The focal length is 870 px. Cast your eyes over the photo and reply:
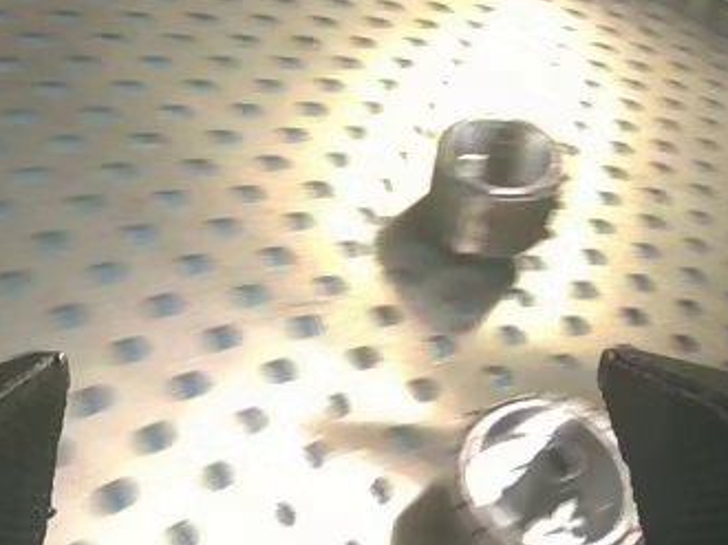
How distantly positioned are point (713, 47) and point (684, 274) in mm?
141

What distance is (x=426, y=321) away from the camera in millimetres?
219

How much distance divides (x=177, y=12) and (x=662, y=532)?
214 millimetres

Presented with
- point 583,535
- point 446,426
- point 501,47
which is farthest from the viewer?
point 501,47

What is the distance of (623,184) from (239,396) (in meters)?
0.16

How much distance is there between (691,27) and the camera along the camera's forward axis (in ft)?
1.23

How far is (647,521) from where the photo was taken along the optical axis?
0.10 meters

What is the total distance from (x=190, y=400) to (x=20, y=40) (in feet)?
0.38

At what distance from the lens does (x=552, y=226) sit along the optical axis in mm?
264

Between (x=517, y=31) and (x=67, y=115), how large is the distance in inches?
7.05

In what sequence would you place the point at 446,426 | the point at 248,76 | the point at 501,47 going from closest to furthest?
1. the point at 446,426
2. the point at 248,76
3. the point at 501,47

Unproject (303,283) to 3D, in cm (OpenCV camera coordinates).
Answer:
(-1.5, 0.3, 21.1)

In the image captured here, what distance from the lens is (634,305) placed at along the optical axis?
9.93 inches

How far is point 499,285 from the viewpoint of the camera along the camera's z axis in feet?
0.78

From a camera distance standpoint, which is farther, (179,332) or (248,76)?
(248,76)

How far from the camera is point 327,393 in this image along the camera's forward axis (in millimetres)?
193

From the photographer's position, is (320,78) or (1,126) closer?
(1,126)

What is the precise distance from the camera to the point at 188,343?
7.32 inches

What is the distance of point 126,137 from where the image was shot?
215mm

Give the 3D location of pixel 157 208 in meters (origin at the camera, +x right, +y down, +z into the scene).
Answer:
(-0.050, -0.015, 0.205)

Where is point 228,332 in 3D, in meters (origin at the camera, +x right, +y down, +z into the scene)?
(-0.030, 0.013, 0.192)

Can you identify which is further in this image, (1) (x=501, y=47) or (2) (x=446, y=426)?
(1) (x=501, y=47)

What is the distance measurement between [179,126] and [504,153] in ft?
0.30
